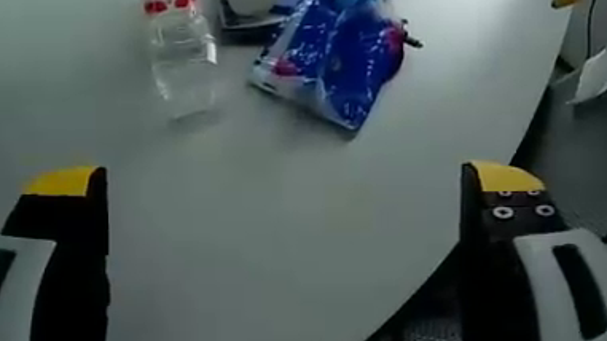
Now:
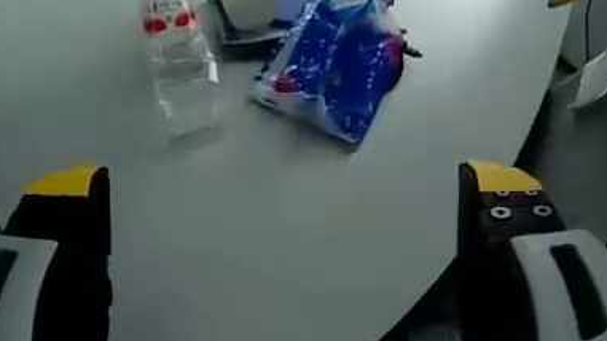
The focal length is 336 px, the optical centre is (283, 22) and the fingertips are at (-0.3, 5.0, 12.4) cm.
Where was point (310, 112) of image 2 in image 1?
[309, 97]
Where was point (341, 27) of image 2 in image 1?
[342, 14]
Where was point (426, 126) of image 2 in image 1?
[425, 117]
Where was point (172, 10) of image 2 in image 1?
out of view
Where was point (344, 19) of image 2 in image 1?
[345, 6]
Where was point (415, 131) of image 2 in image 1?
[415, 125]
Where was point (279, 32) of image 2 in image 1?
[279, 18]
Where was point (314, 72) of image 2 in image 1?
[314, 57]
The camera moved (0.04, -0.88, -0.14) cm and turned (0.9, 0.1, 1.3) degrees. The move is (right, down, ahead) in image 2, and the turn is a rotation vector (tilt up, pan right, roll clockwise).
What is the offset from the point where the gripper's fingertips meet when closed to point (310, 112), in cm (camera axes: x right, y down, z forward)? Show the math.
Match in image 1: (309, 97)
Lens distortion: too large to triangulate
Depth by eye: about 26.0 cm
Right of the camera: about 2.1 cm
Down from the camera: about 7.2 cm
Offset = (right, down, depth) - fingertips = (2.1, 7.2, 26.0) - (-0.3, 5.0, 12.4) = (2.4, 2.2, 13.6) cm
Between the fingers? no
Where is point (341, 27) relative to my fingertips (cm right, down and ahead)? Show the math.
Match in image 1: (342, 14)
Lens distortion: small
Without the rotation = (342, 14) rotated by (-0.9, -0.1, -1.3) degrees = (341, 18)
Parallax in y = 18 - 27 = -9 px, too small to triangulate
Depth by eye: about 31.4 cm
Right of the camera = (x - centre x) * depth / focal length = (341 - 283) * 31.4 / 336 = 5.4 cm
Down from the camera = (y - centre y) * depth / focal length = (27 - 22) * 31.4 / 336 = 0.5 cm
Offset = (right, down, depth) - fingertips = (5.4, 0.5, 31.4) - (-0.3, 5.0, 12.4) = (5.7, -4.5, 19.0) cm
Between the fingers? no
